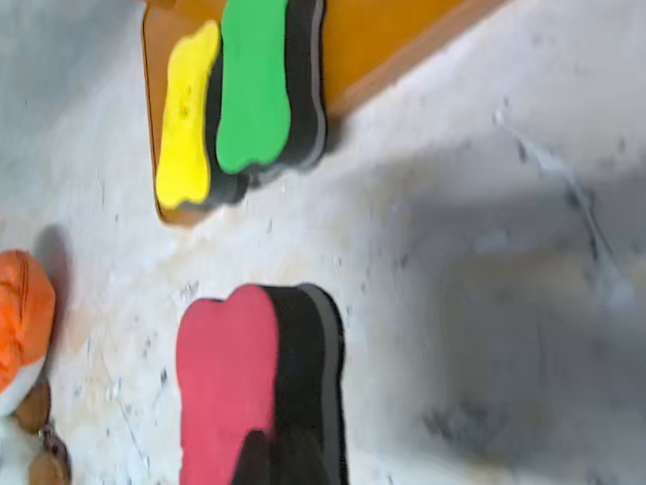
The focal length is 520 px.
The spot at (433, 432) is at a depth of 15.8 centimeters.
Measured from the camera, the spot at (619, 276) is 13.0 centimeters away.
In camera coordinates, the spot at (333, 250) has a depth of 18.6 centimeters.
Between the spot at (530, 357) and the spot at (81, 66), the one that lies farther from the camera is the spot at (81, 66).
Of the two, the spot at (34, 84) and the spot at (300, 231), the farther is the spot at (34, 84).
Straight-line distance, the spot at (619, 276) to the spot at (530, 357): 2.8 centimeters.
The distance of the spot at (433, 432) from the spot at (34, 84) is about 44.9 centimeters.
